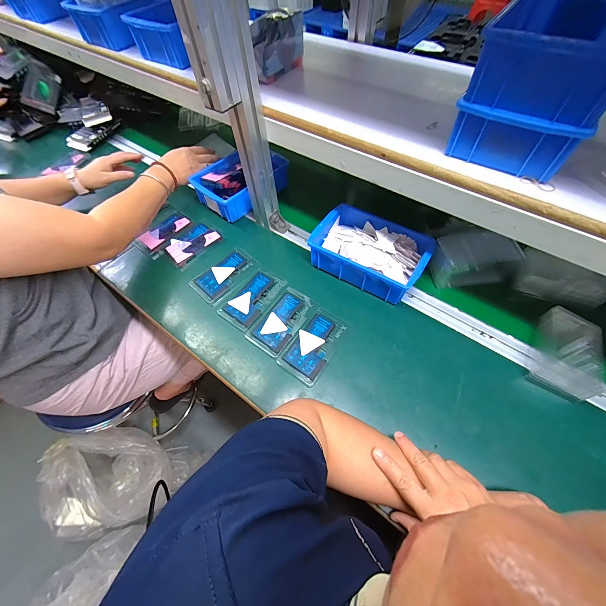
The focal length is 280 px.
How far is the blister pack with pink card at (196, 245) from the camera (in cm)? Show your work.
Edges: (171, 260), (214, 229)
Physical size ≈ 11.2 cm
Size in the image = sqrt((214 - 171)^2 + (260 - 229)^2) = 53 px
Distance = focal length * physical size / size in the image = 280 * 11.2 / 53 = 59.2 cm
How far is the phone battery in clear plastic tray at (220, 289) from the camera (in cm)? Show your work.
Edges: (200, 294), (245, 256)
Physical size ≈ 11.6 cm
Size in the image = sqrt((245 - 200)^2 + (294 - 256)^2) = 59 px
Distance = focal length * physical size / size in the image = 280 * 11.6 / 59 = 55.1 cm
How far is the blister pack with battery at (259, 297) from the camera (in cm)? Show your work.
Edges: (230, 322), (275, 277)
Physical size ≈ 11.9 cm
Size in the image = sqrt((275 - 230)^2 + (322 - 277)^2) = 64 px
Distance = focal length * physical size / size in the image = 280 * 11.9 / 64 = 52.1 cm
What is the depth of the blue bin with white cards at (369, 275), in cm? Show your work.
Edges: (315, 227), (420, 276)
Physical size ≈ 22.0 cm
Size in the image = sqrt((420 - 315)^2 + (276 - 227)^2) = 116 px
Distance = focal length * physical size / size in the image = 280 * 22.0 / 116 = 53.1 cm
